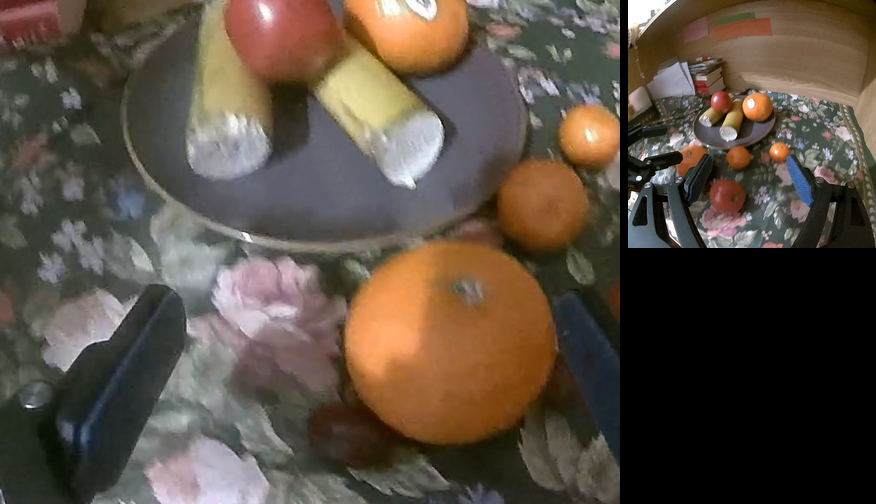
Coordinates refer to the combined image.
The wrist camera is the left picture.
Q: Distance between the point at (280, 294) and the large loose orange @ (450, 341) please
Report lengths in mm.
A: 77mm.
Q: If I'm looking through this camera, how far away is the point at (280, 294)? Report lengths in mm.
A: 187mm.
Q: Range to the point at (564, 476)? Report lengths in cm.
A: 13.8cm.
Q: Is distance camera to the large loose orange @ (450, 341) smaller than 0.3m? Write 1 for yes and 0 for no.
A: 1
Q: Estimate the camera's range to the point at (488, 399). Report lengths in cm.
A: 12.4cm.
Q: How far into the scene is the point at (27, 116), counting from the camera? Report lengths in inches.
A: 9.0in.
